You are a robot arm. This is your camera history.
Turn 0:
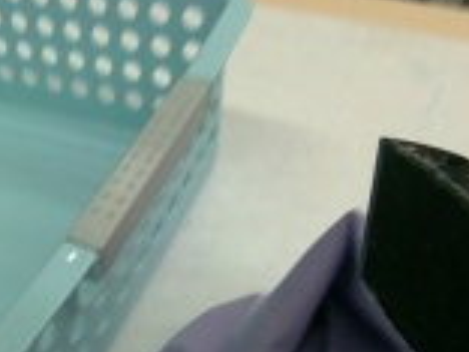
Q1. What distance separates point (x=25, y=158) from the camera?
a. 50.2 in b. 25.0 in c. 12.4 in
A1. c. 12.4 in

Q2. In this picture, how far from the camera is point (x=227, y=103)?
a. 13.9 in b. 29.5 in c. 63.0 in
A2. a. 13.9 in

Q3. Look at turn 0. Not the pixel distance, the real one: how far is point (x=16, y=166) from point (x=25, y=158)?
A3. 0.3 in

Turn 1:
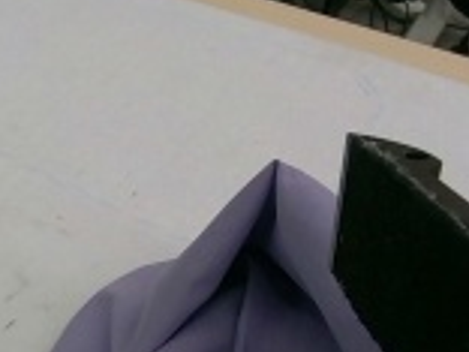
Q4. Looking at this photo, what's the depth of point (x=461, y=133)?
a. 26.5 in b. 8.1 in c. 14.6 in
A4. c. 14.6 in

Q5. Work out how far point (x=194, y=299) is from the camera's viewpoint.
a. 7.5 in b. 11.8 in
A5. a. 7.5 in

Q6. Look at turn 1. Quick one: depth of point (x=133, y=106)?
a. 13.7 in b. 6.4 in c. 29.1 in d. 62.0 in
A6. a. 13.7 in

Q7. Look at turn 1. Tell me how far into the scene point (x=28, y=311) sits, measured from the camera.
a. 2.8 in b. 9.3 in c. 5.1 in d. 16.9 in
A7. b. 9.3 in

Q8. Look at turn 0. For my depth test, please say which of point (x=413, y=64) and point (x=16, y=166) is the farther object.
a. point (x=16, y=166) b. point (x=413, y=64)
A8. b. point (x=413, y=64)

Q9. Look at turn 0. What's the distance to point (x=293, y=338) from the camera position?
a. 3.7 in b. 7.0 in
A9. b. 7.0 in

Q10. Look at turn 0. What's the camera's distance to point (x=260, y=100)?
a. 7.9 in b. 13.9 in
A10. b. 13.9 in

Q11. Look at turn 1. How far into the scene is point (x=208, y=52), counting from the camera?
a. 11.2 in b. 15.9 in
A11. b. 15.9 in

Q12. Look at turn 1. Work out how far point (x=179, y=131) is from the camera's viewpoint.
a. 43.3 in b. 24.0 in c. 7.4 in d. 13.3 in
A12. d. 13.3 in

